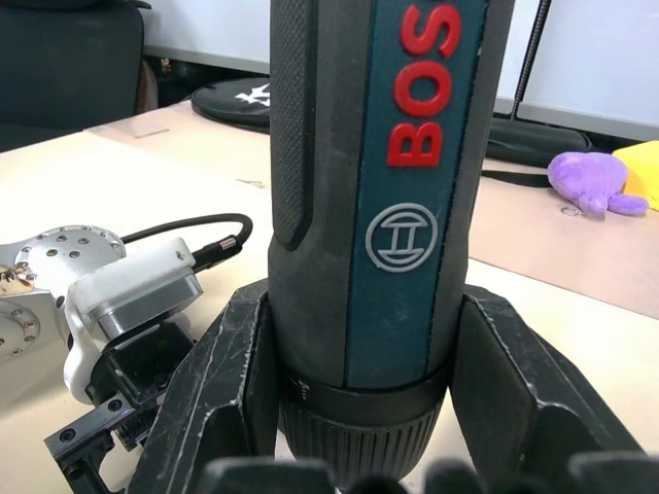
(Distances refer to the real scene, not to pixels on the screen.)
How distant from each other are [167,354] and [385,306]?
153 mm

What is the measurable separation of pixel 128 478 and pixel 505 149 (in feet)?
1.787

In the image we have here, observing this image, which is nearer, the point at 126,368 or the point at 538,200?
the point at 126,368

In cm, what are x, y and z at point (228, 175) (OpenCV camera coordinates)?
(-12.5, -8.1, 49.2)

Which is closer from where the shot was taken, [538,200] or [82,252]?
[82,252]

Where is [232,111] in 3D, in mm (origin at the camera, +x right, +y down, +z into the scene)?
(-162, -214, 666)

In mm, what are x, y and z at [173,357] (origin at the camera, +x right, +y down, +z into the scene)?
(-73, 53, 187)

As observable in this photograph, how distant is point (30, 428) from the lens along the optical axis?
223 millimetres

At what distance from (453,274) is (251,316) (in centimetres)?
3.6

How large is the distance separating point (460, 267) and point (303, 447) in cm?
5.0

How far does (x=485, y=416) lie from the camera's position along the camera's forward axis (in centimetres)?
7.0

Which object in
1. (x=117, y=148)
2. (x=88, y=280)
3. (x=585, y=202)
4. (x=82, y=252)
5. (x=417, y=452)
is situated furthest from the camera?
(x=117, y=148)

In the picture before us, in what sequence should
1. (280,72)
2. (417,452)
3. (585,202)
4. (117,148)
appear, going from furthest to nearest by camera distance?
(117,148) > (585,202) > (417,452) > (280,72)

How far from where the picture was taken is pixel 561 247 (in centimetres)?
37.9

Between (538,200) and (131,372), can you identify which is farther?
(538,200)

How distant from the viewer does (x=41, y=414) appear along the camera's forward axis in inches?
9.08

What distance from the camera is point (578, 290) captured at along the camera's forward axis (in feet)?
1.071

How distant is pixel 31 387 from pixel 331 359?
26.2 cm

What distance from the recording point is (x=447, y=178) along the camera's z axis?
0.204ft

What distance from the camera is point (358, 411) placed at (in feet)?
0.245

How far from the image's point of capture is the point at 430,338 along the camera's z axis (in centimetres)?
7.2

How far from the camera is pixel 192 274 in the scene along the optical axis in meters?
0.165

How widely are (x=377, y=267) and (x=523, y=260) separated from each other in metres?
0.338
